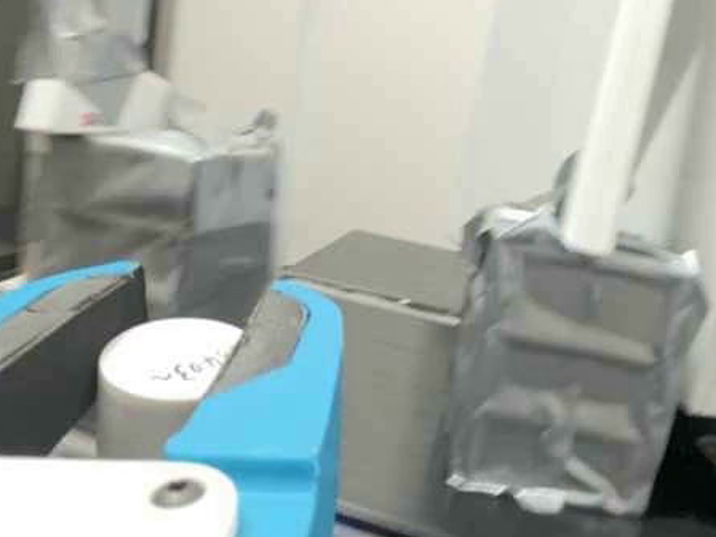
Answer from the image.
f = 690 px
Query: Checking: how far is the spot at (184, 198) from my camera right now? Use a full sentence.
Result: The distance from the camera to the spot at (184, 198) is 34.7 cm.
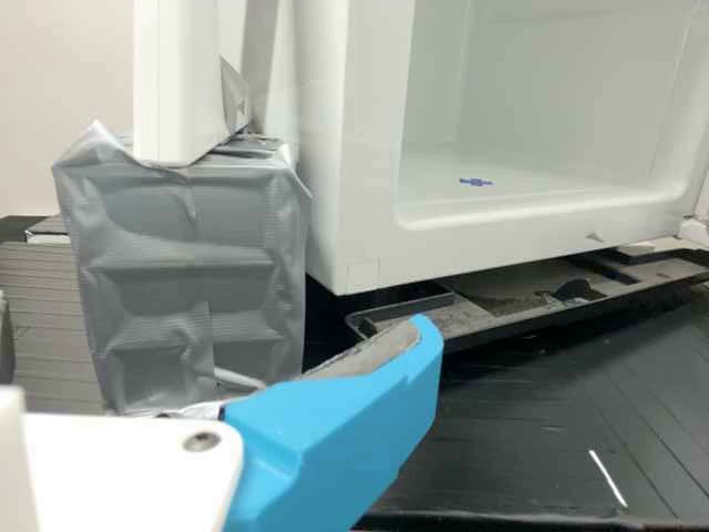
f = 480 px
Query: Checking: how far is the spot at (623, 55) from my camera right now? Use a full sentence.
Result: The distance from the camera to the spot at (623, 55) is 38.9 cm.
